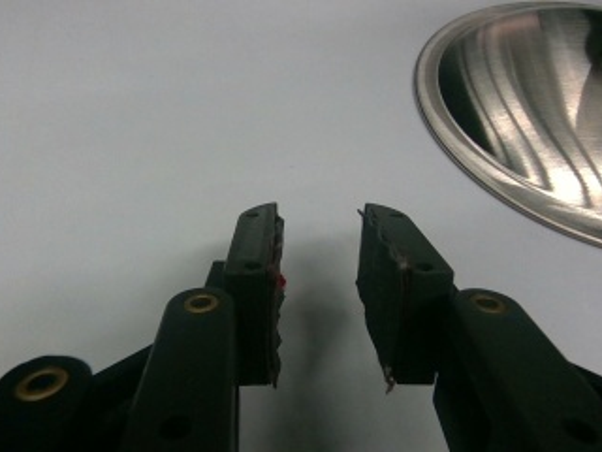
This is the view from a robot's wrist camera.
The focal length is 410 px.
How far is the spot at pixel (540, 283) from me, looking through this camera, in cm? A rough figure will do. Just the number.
12
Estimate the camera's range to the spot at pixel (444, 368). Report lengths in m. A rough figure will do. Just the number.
0.06
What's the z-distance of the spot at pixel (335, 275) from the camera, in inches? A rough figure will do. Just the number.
5
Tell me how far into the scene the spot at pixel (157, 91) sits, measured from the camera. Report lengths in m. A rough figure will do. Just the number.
0.17
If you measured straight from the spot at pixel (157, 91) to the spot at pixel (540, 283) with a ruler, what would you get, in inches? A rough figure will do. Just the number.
6
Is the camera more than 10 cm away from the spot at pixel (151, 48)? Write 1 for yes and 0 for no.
1
